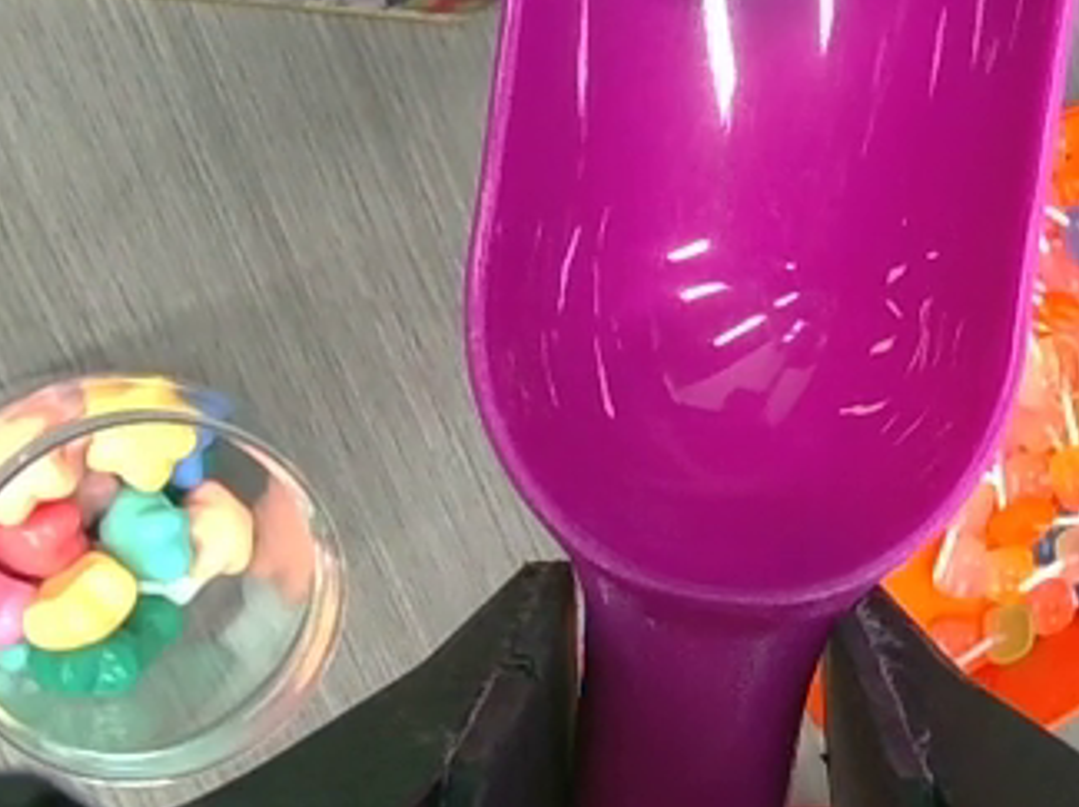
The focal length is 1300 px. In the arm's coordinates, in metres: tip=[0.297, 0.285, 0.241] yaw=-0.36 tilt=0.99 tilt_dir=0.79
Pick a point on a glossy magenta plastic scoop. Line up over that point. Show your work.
Glossy magenta plastic scoop: at (755, 247)
Where the gripper would land: (281, 509)
Gap right in the picture: about 0.004 m
Gap up in the picture: about 0.040 m
Picture right, in the arm's axes = (cos(yaw), sin(yaw)) = (cos(-0.36), sin(-0.36)) = (0.936, -0.352)
Picture up, in the arm's axes = (-sin(yaw), cos(yaw)) = (0.352, 0.936)
Move = gap right * picture right + gap up * picture up = 0.004 * (0.936, -0.352) + 0.040 * (0.352, 0.936) = (0.018, 0.036) m
New position = tip + move = (0.297, 0.285) + (0.018, 0.036) = (0.315, 0.321) m
Distance to move = sqrt(0.018^2 + 0.036^2) = 0.040 m
Already lined up (within 0.02 m)? 0.040 >= 0.02, so no
